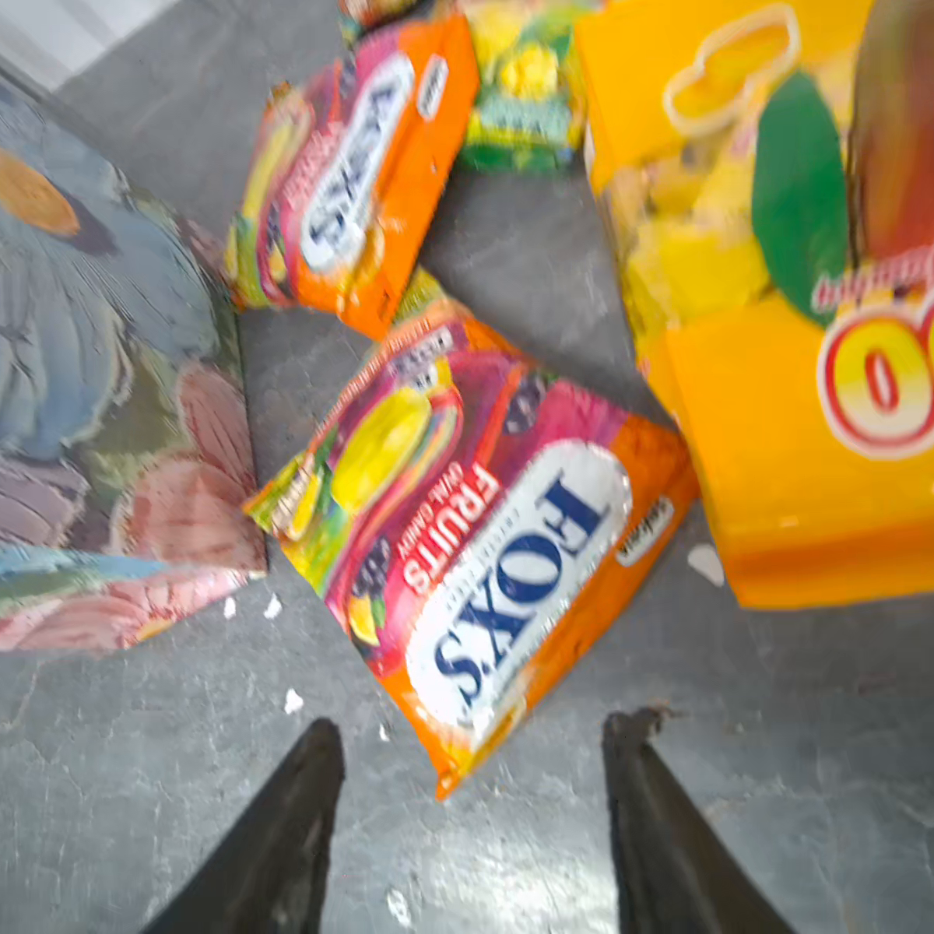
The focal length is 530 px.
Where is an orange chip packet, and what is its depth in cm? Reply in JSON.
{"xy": [475, 510], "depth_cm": 17.4}
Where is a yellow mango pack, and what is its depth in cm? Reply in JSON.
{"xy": [896, 186], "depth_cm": 11.6}
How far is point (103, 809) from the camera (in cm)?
27.2
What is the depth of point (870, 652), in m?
0.147
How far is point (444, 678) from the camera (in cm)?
17.3
